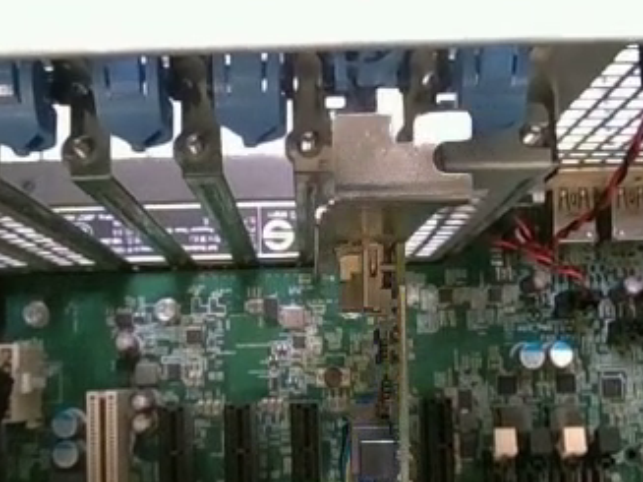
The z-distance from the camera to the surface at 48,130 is 13.4cm.
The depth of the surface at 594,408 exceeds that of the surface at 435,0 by 13.9cm.
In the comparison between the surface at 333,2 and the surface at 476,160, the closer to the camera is the surface at 333,2.
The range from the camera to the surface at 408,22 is 10.3cm.
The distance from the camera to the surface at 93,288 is 24.6cm.
